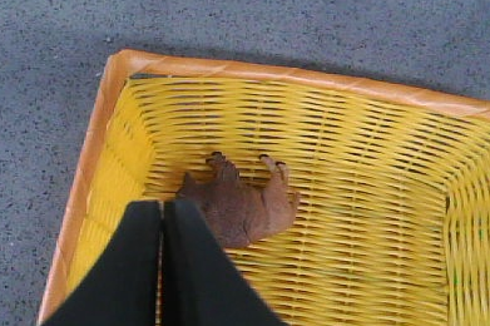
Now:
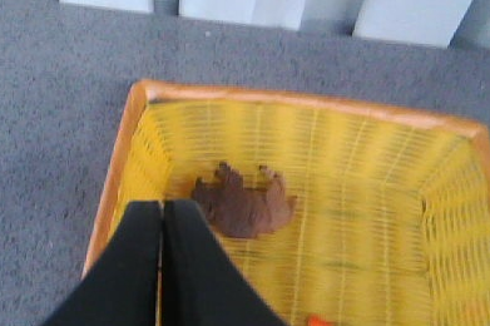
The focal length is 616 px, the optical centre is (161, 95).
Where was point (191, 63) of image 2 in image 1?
[183, 13]
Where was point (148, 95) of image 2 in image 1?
[129, 69]
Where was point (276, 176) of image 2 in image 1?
[278, 164]
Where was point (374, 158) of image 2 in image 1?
[395, 147]
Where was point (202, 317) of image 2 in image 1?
on the gripper
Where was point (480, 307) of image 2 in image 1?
out of view
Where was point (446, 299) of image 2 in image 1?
[468, 322]
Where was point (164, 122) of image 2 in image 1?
[148, 100]
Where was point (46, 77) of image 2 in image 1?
[10, 28]
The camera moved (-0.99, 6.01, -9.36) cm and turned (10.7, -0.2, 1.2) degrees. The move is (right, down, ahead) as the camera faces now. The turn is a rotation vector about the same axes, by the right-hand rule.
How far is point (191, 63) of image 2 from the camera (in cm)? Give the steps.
Match in image 1: (183, 13)
Lens distortion: small
With the camera's turn undone = (183, 13) rotated by (-10.7, 0.2, -1.2) degrees = (184, 128)
Disparity in y = 128 - 63 = 65 px
Pixels from centre = 128 - 95 = 33 px
Depth = (focal length * move down - pixels from centre * move ahead) / disparity = (616 * 6.01 - 33 * (-9.36)) / 65 = (3702.16 - (-308.88)) / 65 = 4011.04 / 65 = 61.7 cm
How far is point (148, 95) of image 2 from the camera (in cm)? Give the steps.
Match in image 1: (129, 69)
Lens distortion: small
With the camera's turn undone = (129, 69) rotated by (-10.7, 0.2, -1.2) degrees = (132, 185)
Disparity in y = 185 - 95 = 90 px
Pixels from centre = 185 - 95 = 90 px
Depth = (focal length * move down - pixels from centre * move ahead) / disparity = (616 * 6.01 - 90 * (-9.36)) / 90 = (3702.16 - (-842.4)) / 90 = 4544.56 / 90 = 50.5 cm
